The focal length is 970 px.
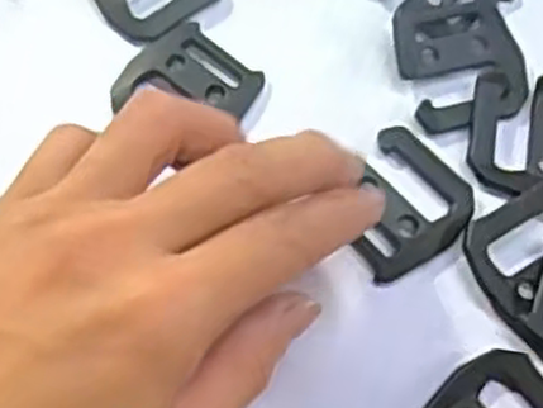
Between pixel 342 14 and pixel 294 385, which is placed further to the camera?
pixel 342 14

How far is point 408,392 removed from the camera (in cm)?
26.7

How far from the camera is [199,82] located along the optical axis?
28.9 cm

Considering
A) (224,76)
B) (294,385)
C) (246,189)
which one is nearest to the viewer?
(246,189)

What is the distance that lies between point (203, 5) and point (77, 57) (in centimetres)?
4.3

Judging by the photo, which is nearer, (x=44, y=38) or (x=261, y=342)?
(x=261, y=342)

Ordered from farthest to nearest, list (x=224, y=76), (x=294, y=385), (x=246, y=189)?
(x=224, y=76)
(x=294, y=385)
(x=246, y=189)

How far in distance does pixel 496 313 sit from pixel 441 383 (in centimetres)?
2.6

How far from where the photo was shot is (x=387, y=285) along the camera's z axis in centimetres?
27.8

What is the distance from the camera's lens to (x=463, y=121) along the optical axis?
29.6 centimetres

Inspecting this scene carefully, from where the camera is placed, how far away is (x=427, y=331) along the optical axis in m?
0.275

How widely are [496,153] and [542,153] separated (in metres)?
0.013

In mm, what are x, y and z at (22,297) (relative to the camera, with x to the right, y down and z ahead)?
(-53, 20, 202)

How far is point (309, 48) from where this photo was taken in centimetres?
30.4

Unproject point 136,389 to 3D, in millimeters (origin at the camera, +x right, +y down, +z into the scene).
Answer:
(-28, 38, 197)

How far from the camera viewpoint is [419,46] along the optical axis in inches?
11.81

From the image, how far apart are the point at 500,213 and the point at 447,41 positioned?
5.6 centimetres

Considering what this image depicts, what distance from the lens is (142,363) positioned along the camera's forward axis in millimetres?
197

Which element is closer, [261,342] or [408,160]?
[261,342]

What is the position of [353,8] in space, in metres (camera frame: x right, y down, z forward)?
(0.025, -0.061, 0.310)

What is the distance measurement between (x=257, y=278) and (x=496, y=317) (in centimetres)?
8.7

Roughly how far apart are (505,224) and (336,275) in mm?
49

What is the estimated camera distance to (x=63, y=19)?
297 millimetres
